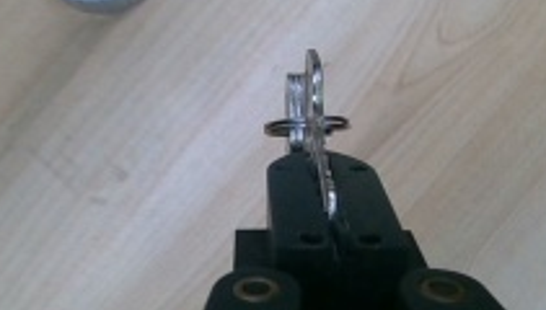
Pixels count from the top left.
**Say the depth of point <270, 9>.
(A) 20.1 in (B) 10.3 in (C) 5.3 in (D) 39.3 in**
B

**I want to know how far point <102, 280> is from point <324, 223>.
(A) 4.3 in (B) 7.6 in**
B

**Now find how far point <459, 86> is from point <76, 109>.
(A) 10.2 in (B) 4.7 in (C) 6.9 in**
C

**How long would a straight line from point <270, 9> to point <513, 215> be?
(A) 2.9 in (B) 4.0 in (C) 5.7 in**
C

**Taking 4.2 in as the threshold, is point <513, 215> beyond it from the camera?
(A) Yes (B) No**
A

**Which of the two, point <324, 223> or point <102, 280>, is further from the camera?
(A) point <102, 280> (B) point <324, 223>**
A

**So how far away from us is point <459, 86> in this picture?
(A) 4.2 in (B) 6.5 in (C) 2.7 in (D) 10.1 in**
D

